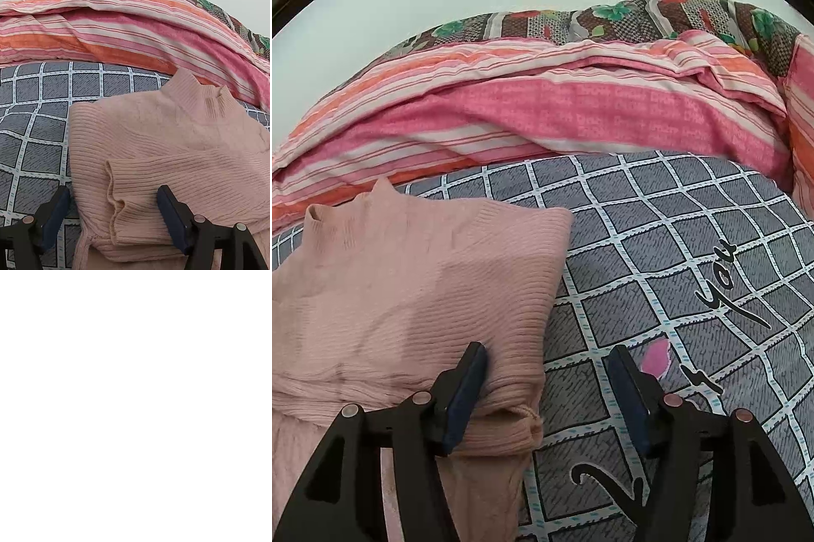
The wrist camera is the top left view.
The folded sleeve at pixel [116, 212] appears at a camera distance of 9.1cm.
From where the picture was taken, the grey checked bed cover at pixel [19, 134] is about 12.7cm away.
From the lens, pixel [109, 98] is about 18.9cm away.
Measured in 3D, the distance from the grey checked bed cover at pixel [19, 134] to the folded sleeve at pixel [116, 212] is 12.2cm.
